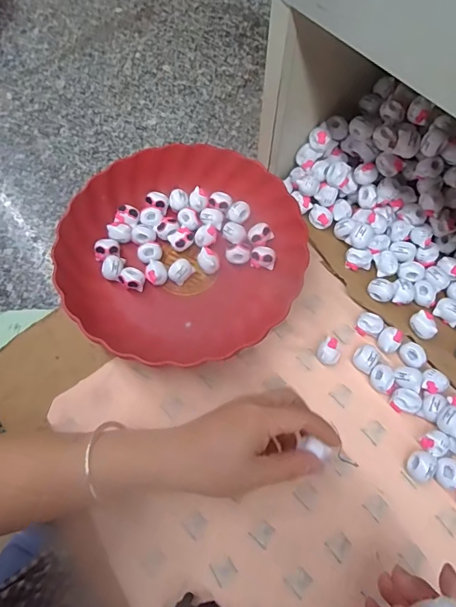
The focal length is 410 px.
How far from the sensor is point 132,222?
44.6 cm

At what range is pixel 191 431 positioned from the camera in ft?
0.988

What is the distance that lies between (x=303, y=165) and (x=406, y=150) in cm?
10.1

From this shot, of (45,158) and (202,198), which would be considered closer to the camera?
(202,198)

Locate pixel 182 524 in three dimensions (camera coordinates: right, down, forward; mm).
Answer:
(-39, 187, 348)

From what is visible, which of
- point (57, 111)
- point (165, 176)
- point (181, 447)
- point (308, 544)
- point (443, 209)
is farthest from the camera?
point (57, 111)

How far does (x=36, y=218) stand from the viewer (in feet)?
1.573

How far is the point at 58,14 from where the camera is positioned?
24.35 inches

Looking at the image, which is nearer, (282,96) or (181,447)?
(181,447)

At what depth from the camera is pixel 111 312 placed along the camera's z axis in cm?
41.6

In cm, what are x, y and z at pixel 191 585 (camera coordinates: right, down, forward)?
(-2.9, 22.5, 32.8)

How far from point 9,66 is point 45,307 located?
1.250 ft

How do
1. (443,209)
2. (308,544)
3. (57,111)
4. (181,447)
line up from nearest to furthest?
(181,447), (308,544), (443,209), (57,111)

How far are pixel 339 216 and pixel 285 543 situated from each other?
31.4cm

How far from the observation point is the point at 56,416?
38.5 cm

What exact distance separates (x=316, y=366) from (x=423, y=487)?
137 millimetres

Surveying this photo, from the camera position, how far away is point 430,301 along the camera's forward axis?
39.9 centimetres

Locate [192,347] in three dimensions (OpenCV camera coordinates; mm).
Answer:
(-35, 43, 402)

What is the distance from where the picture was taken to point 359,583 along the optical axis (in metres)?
0.330

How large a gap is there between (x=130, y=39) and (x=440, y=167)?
1.554 feet

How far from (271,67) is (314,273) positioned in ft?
0.657

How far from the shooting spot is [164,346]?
0.405 m

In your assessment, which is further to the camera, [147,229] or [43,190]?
[43,190]
